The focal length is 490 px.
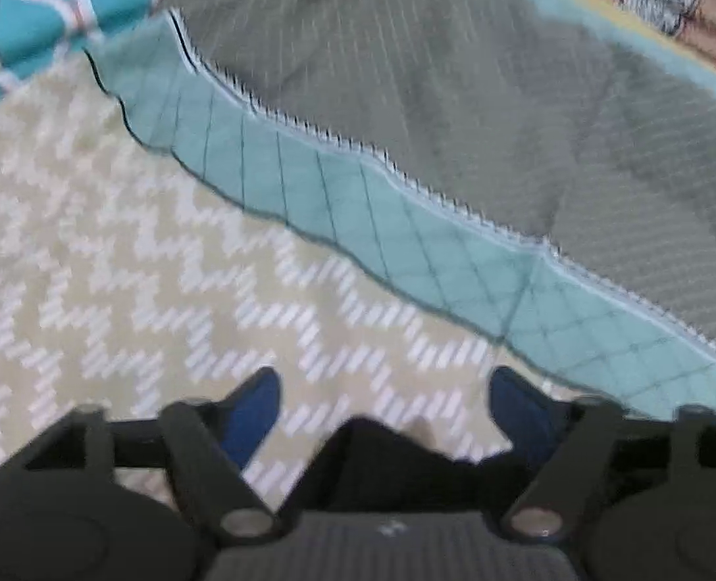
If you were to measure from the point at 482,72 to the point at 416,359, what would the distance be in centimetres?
25.4

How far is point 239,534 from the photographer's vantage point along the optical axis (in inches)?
2.32

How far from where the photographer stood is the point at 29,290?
209 mm

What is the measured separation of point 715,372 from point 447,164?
0.23 metres

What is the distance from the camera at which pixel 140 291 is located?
227 mm

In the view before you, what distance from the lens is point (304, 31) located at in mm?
352

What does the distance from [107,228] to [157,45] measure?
0.592 ft

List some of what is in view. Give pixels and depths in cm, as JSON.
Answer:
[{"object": "beige zigzag bedspread", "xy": [83, 271], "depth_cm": 22.6}, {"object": "teal quilted mat", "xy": [379, 219], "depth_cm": 28.1}, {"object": "grey-green cloth", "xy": [478, 73], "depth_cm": 35.3}]

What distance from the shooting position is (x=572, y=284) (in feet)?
0.88

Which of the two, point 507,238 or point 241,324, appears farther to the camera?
point 507,238

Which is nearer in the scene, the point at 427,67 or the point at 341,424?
the point at 341,424

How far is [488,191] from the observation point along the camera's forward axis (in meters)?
0.31

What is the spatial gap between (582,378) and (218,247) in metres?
0.20

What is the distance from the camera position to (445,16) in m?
0.36

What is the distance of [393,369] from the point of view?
0.22 metres

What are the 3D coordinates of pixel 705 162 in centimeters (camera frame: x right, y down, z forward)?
(28.2, -10.1, 31.5)

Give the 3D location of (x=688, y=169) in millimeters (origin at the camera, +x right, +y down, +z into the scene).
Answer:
(266, -95, 320)

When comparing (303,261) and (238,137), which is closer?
(303,261)
